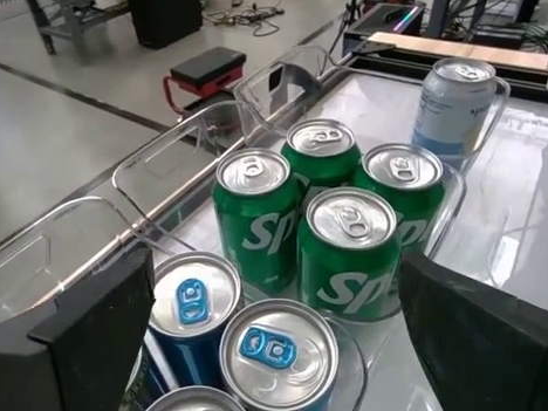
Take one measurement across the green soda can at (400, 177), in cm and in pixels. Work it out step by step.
Actual size ≈ 6.6 cm
Edges: (378, 147), (433, 222)
Size in pixels = √((433 − 378)² + (222 − 147)²) = 93 px
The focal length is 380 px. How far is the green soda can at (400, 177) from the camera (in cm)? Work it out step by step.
Depth = focal length × actual size ÷ size in pixels = 380 × 6.6 ÷ 93 = 27.0 cm
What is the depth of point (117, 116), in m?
2.464
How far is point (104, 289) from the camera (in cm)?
7.9
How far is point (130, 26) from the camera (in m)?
3.797
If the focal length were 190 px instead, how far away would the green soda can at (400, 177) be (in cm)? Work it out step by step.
Depth = focal length × actual size ÷ size in pixels = 190 × 6.6 ÷ 93 = 13.5 cm
